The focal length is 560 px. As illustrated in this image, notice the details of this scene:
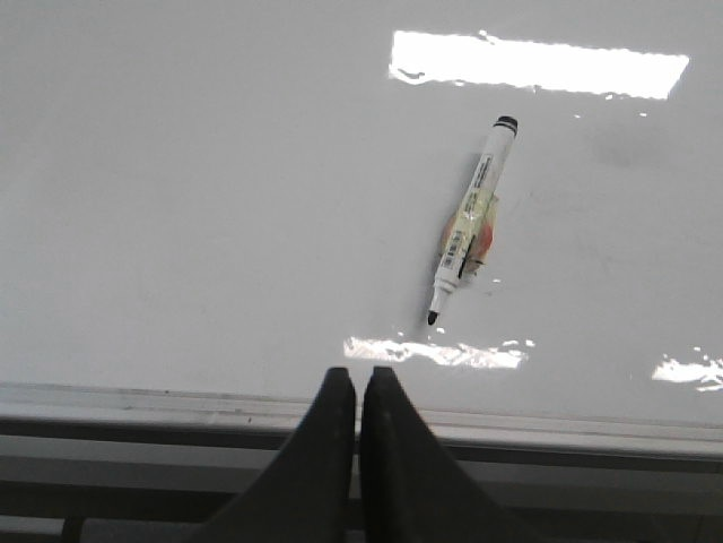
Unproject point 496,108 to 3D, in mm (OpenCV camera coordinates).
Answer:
(90, -94, 374)

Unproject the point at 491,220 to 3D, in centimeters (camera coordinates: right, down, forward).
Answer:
(7.9, -1.8, 34.1)

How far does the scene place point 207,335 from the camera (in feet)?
1.046

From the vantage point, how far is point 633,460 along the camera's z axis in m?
0.330

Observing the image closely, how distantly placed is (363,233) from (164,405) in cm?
14.9

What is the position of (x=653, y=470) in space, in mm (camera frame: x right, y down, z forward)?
(174, 132, 336)

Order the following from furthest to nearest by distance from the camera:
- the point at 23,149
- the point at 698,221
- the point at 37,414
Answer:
the point at 698,221 → the point at 23,149 → the point at 37,414

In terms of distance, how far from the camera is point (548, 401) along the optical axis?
1.089 ft

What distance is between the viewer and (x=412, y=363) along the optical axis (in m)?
0.328

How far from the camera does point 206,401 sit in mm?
309

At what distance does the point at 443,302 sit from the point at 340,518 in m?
0.259

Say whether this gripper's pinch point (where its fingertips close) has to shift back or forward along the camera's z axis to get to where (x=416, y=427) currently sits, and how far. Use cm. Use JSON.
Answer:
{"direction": "back", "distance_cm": 2.7}

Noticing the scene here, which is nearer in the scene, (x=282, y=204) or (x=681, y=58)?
(x=282, y=204)

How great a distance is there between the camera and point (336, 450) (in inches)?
3.19

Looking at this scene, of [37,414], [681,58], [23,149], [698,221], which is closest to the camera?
[37,414]

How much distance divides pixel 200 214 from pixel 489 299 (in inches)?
7.21

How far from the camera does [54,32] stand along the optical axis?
35.4 centimetres

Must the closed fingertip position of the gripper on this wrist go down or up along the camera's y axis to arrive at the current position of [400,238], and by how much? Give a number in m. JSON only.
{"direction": "up", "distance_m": 0.040}

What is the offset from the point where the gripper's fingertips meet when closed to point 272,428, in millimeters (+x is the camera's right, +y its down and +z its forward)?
(-49, 65, 191)

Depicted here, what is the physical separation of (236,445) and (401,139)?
209 millimetres

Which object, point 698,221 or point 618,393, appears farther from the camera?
point 698,221

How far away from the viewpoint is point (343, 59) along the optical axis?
0.371 m

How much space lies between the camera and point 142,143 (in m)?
0.343

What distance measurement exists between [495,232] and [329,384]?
0.271 metres

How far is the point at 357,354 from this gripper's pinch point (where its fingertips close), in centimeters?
21.1

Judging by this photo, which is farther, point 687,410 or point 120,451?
point 687,410

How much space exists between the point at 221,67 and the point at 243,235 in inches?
4.46
